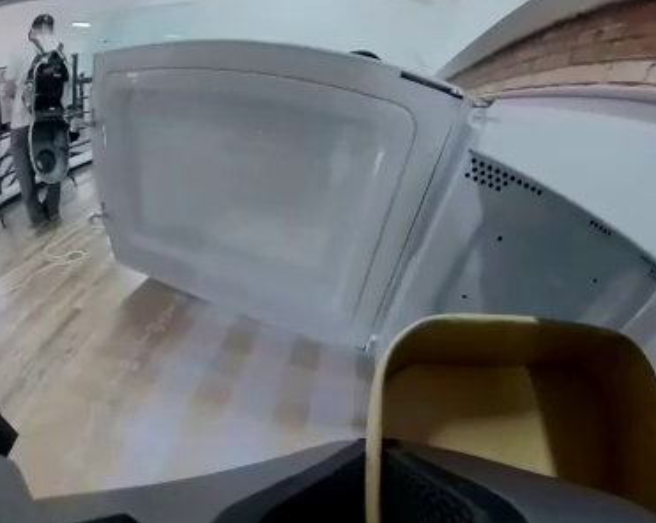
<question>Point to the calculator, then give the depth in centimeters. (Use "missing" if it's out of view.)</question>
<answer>missing</answer>
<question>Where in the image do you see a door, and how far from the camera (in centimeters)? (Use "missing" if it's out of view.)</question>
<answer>x=267, y=181, 20.9 cm</answer>
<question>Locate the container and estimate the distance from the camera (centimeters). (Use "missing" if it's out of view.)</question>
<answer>x=531, y=421, 10.2 cm</answer>
